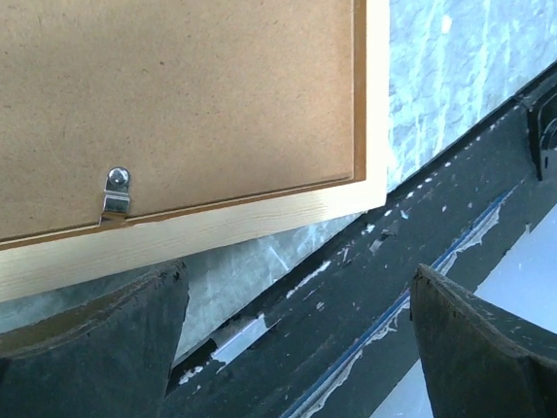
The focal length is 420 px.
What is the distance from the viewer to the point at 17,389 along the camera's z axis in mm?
67

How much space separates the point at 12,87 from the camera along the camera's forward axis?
0.406 ft

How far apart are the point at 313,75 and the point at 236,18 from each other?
0.135 ft

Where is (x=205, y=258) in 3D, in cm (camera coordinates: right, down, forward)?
(-3.0, 2.1, 17.9)

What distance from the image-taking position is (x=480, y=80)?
28.1cm

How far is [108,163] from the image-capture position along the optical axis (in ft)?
0.464

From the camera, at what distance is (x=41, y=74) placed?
0.127 m

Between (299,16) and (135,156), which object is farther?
(299,16)

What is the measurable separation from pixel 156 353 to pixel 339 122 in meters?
0.127

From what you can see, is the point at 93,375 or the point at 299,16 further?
the point at 299,16

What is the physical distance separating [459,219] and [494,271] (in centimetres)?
7.8

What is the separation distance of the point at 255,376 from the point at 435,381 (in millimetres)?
112

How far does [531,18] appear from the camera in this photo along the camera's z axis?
309mm

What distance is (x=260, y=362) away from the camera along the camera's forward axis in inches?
8.04

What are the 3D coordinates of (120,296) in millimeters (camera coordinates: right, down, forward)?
(-40, 22, 110)

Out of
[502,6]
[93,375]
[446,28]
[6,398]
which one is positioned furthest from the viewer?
[502,6]

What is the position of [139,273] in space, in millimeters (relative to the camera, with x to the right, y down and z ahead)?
(-49, 23, 155)

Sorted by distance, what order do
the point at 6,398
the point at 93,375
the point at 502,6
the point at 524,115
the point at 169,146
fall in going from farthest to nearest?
the point at 524,115 > the point at 502,6 > the point at 169,146 > the point at 93,375 > the point at 6,398

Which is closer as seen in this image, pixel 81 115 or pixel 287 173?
pixel 81 115

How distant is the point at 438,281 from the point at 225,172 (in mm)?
90

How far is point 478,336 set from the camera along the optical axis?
0.083m

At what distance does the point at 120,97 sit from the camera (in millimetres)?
140
